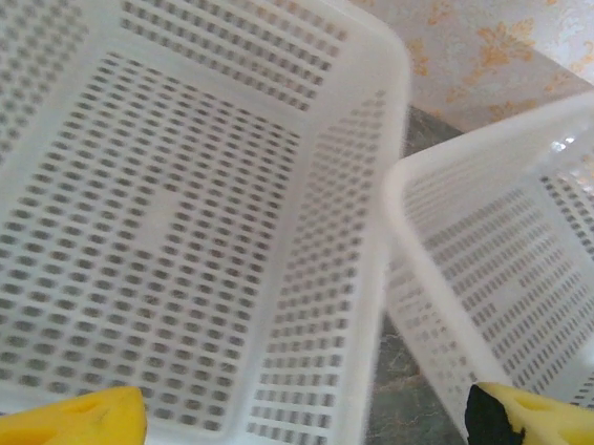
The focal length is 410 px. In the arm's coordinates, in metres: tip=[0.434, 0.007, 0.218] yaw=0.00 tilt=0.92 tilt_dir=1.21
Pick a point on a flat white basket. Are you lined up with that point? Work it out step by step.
Flat white basket: at (166, 220)
Going straight down, the gripper lands at: (176, 414)
Error right in the image ≈ -0.021 m
Error up in the image ≈ 0.132 m
Image right, in the arm's axes = (cos(yaw), sin(yaw)) = (cos(0.00), sin(0.00)) = (1.000, 0.000)
Image up, in the arm's axes = (-sin(yaw), cos(yaw)) = (0.000, 1.000)
Move = error right × image right + error up × image up = -0.021 × (1.000, 0.000) + 0.132 × (0.000, 1.000) = (-0.021, 0.132) m
New position = tip + move = (0.434, 0.007) + (-0.021, 0.132) = (0.413, 0.139) m
Length of the move = √((-0.021)² + 0.132²) = 0.134 m
Lined up (within 0.02 m)? 0.134 ≥ 0.02, so no
